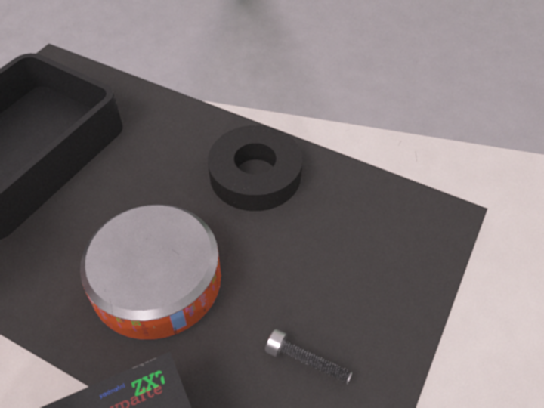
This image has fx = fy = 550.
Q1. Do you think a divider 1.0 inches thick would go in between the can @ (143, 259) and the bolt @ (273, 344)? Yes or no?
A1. Yes

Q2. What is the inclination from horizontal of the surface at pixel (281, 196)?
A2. ~90°

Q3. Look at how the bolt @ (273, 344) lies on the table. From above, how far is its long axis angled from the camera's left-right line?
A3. ~27°

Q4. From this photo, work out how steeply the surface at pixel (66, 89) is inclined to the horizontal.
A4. ~90°

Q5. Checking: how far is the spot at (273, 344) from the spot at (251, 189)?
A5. ~4.6 inches

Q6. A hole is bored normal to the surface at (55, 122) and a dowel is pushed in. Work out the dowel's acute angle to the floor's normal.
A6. ~0°

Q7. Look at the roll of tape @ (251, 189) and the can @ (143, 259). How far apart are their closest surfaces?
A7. ~1.5 inches

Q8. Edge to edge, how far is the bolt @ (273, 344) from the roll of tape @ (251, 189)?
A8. ~3.9 inches

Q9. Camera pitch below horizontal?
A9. ~52°

